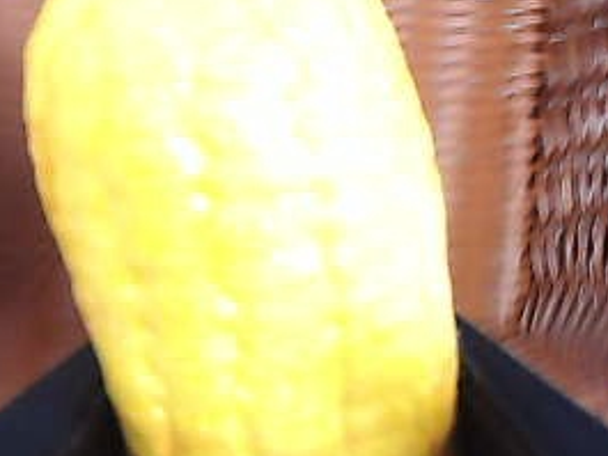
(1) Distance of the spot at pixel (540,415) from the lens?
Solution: 10.3 centimetres or so.
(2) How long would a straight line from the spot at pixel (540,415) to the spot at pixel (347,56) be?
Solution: They're about 4.0 centimetres apart.
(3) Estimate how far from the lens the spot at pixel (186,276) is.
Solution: About 9.3 centimetres.
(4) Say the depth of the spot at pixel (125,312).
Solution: Estimated at 9.7 centimetres.
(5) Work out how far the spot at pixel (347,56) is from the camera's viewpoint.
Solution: 9.3 centimetres, roughly.
